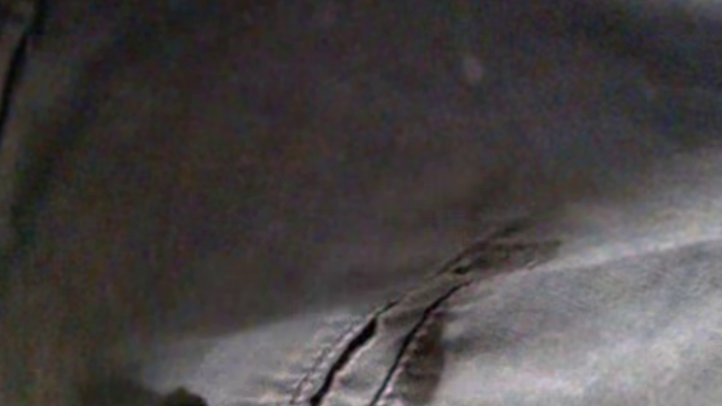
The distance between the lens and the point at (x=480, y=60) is 8.0 centimetres.
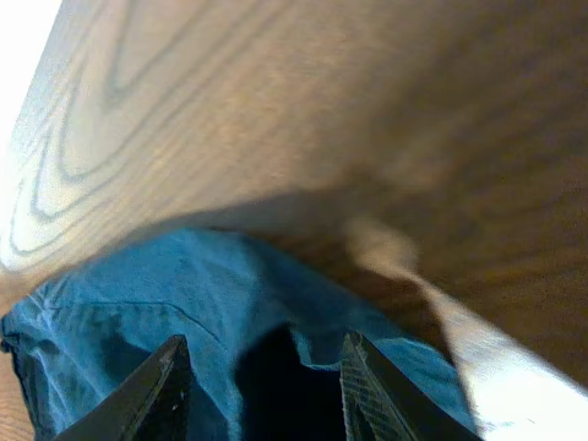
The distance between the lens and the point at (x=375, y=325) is 12.5 centimetres.
